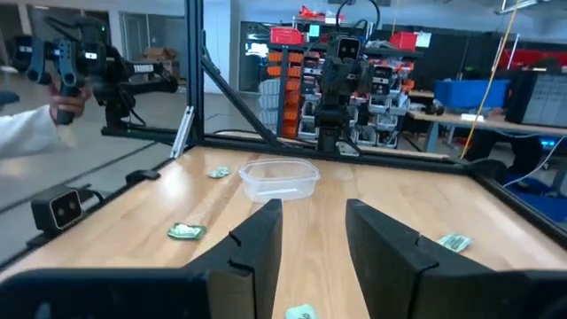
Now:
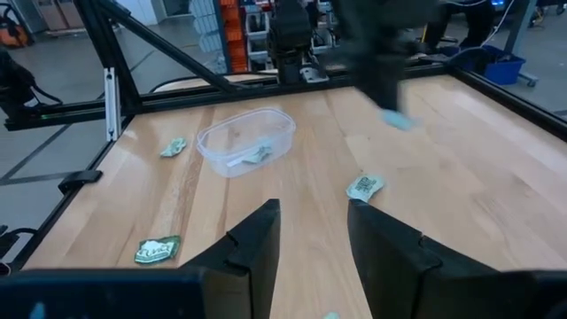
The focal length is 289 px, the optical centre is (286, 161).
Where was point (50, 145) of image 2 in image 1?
[107, 167]
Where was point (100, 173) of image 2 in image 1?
[159, 175]
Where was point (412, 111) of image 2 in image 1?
[426, 194]
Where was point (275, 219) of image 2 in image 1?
on the gripper
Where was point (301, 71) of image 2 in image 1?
[337, 143]
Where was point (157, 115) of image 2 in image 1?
[212, 150]
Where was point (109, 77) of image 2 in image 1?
[188, 113]
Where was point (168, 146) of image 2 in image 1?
[215, 171]
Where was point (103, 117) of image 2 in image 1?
[172, 141]
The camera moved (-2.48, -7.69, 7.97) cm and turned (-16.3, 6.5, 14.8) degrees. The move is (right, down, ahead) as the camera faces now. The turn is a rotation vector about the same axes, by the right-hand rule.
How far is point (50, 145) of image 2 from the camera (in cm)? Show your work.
In image 1: (107, 167)
Lens distortion: small
Corrected for the turn = (107, 167) rotated by (16.3, -6.5, -14.8) degrees = (53, 136)
Parallax in y = 136 - 145 = -9 px, too small to triangulate
Estimated depth ≈ 245.7 cm
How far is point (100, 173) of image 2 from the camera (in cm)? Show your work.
In image 1: (159, 175)
Lens distortion: small
Corrected for the turn = (159, 175) rotated by (16.3, -6.5, -14.8) degrees = (114, 130)
Parallax in y = 130 - 173 = -43 px
Pixels from centre = 130 - 161 = -31 px
Depth = (focal length · move down - pixels from centre · move ahead) / parallax = (289 · (-7.69) - (-31) · 7.97) / (-43) = (-2222.41 - (-247.07)) / (-43) = -1975.34 / (-43) = 45.9 cm
